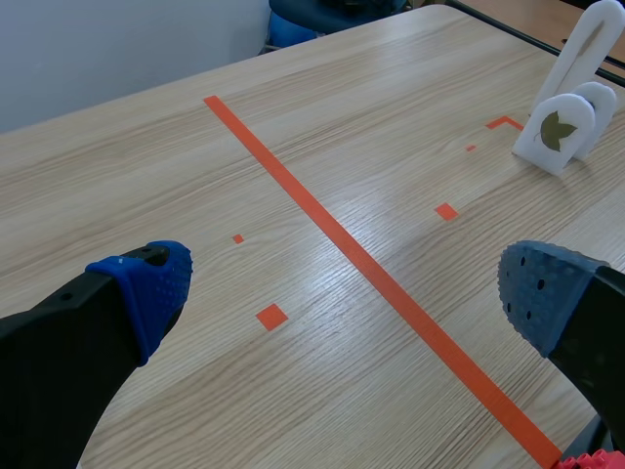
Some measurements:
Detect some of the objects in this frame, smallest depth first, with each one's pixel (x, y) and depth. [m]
1. orange tape strip: [532, 440], 0.279 m
2. orange tape square: [271, 317], 0.331 m
3. orange tape square: [445, 211], 0.413 m

